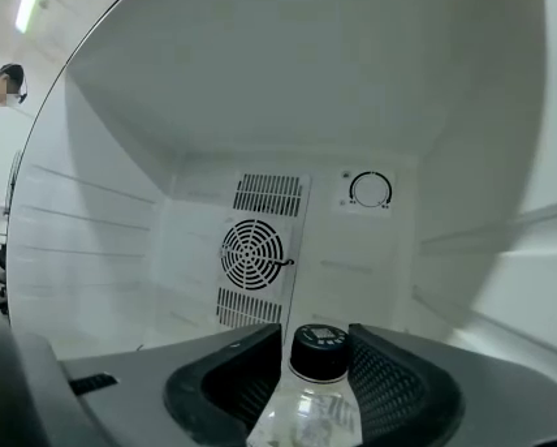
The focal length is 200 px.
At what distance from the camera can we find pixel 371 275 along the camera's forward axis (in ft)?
0.611

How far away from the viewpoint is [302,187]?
0.756ft

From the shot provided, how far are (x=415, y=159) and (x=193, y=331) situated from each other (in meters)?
0.361

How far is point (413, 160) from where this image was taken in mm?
166

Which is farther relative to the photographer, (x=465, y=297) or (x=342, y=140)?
(x=342, y=140)

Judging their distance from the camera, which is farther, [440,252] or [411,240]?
[411,240]

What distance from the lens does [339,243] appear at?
0.670 feet

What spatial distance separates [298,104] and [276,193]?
112 mm

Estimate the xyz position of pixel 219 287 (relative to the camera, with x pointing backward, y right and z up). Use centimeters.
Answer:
(-25.4, -8.0, -8.3)

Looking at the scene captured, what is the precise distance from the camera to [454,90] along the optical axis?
75 mm

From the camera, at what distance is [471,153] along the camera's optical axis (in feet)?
0.238

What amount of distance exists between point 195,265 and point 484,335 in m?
0.303

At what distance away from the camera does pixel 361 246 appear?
0.195 m

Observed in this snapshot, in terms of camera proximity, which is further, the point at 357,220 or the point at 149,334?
the point at 149,334

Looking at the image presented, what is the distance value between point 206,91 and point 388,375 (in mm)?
229

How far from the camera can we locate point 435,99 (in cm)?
9.1

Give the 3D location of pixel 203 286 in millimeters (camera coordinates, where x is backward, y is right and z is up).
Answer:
(-264, -105, -85)
